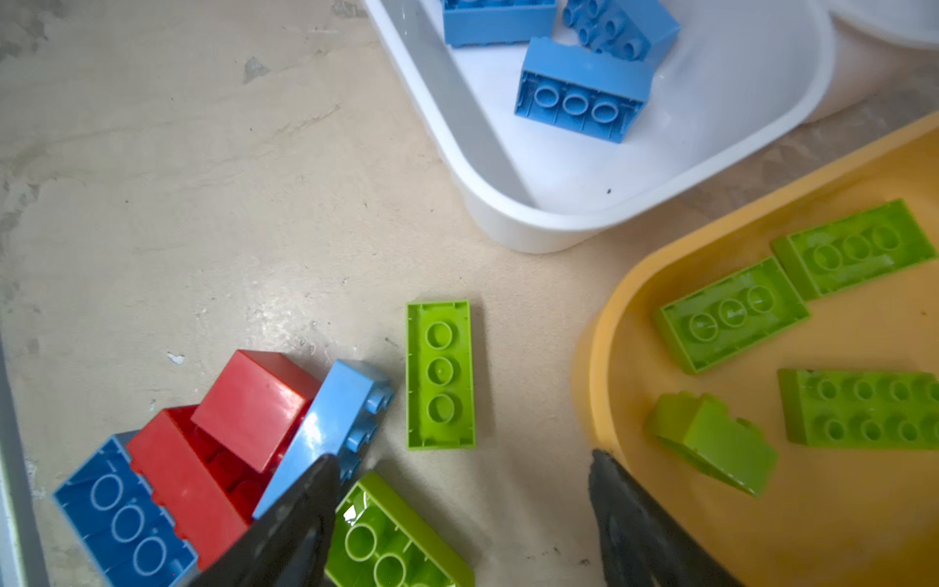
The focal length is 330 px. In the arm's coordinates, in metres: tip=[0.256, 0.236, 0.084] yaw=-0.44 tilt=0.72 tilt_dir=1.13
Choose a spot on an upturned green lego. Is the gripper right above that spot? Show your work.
Upturned green lego: pixel (396, 538)
Where the gripper would land: (460, 441)
Gap right in the picture ≈ -0.028 m
Gap up in the picture ≈ -0.035 m
Picture right, in the arm's axes = (cos(yaw), sin(yaw)) = (cos(-0.44), sin(-0.44)) = (0.905, -0.426)
Picture up, in the arm's axes = (-sin(yaw), cos(yaw)) = (0.426, 0.905)
Move = gap right × picture right + gap up × picture up = -0.028 × (0.905, -0.426) + (-0.035) × (0.426, 0.905) = (-0.040, -0.020) m
New position = tip + move = (0.256, 0.236) + (-0.040, -0.020) = (0.216, 0.216) m
Distance to move = √((-0.040)² + (-0.020)²) = 0.045 m
Lined up (within 0.02 m)? 0.045 ≥ 0.02, so no
